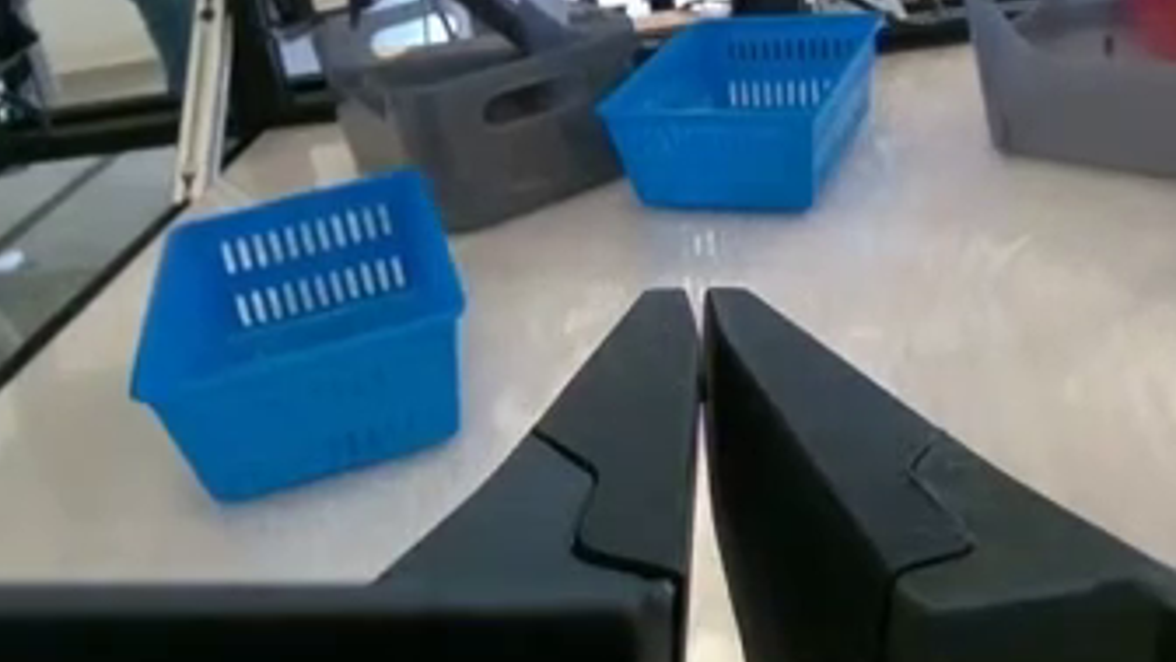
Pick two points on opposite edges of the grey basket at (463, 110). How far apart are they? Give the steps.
Actual span ≈ 16.9 cm
Edge pixels: (346, 138), (632, 67)
Span in the image = √((632 - 346)² + (138 - 67)²) = 295 px
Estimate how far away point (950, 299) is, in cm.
45.7
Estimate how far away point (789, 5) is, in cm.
73.8
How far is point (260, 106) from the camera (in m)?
0.80
